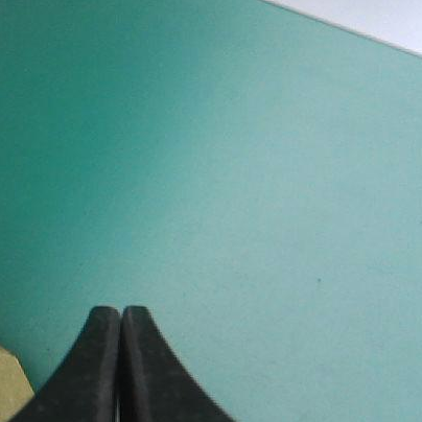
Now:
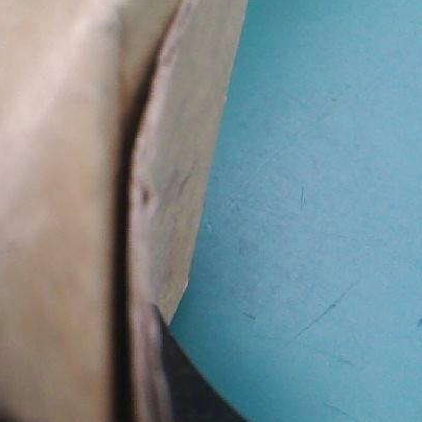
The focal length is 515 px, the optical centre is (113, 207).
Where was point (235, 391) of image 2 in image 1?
out of view
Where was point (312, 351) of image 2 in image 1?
out of view
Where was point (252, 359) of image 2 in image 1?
out of view
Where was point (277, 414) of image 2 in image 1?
out of view
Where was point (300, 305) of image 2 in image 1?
out of view
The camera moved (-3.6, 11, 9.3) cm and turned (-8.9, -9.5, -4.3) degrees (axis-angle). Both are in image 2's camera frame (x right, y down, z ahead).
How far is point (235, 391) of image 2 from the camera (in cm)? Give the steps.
Match in image 1: out of view, so can't triangulate
Depth by eye ~ 24.0 cm
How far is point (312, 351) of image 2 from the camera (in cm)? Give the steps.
Match in image 1: out of view, so can't triangulate
Depth by eye ~ 23.8 cm
